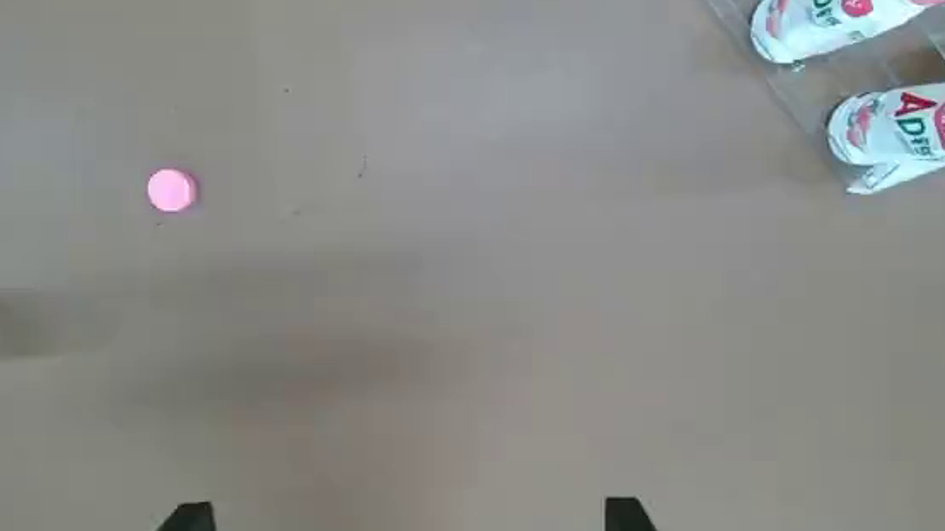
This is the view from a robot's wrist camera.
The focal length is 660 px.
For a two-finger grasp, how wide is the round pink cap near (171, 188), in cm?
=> That'd be about 4 centimetres.
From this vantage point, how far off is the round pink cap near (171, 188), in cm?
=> I'd estimate 60 centimetres.
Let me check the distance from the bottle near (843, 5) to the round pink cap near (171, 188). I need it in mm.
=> Around 567 millimetres, point to point.
